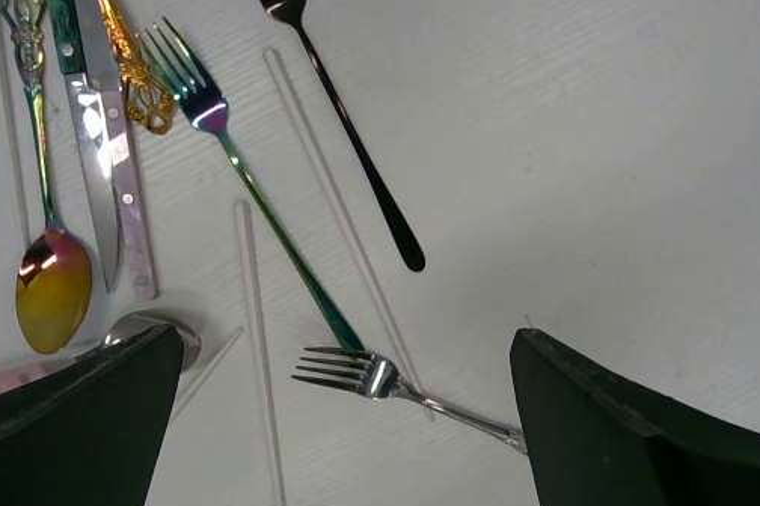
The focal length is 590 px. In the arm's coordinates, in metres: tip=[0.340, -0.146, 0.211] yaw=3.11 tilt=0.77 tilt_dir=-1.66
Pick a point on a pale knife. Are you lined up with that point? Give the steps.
Pale knife: pixel (92, 128)
Spot straight below the gripper: (339, 263)
Error right in the image ≈ -0.134 m
Error up in the image ≈ 0.075 m
Image right, in the arm's axes = (cos(yaw), sin(yaw)) = (cos(3.11), sin(3.11)) = (-1.000, 0.032)
Image up, in the arm's axes = (-sin(yaw), cos(yaw)) = (-0.032, -1.000)
Move = error right × image right + error up × image up = -0.134 × (-1.000, 0.032) + 0.075 × (-0.032, -1.000) = (0.132, -0.079) m
Target = tip + move = (0.340, -0.146) + (0.132, -0.079) = (0.472, -0.225) m
Distance to move = √(0.132² + (-0.079)²) = 0.154 m
Lined up (within 0.02 m)? 0.154 ≥ 0.02, so no
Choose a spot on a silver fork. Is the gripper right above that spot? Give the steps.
Silver fork: pixel (386, 380)
Spot straight below the gripper: (339, 263)
Error right in the image ≈ 0.028 m
Error up in the image ≈ -0.069 m
Image right, in the arm's axes = (cos(yaw), sin(yaw)) = (cos(3.11), sin(3.11)) = (-1.000, 0.032)
Image up, in the arm's axes = (-sin(yaw), cos(yaw)) = (-0.032, -1.000)
Move = error right × image right + error up × image up = 0.028 × (-1.000, 0.032) + (-0.069) × (-0.032, -1.000) = (-0.026, 0.070) m
Target = tip + move = (0.340, -0.146) + (-0.026, 0.070) = (0.314, -0.076) m
Distance to move = √((-0.026)² + 0.070²) = 0.075 m
Lined up (within 0.02 m)? 0.075 ≥ 0.02, so no
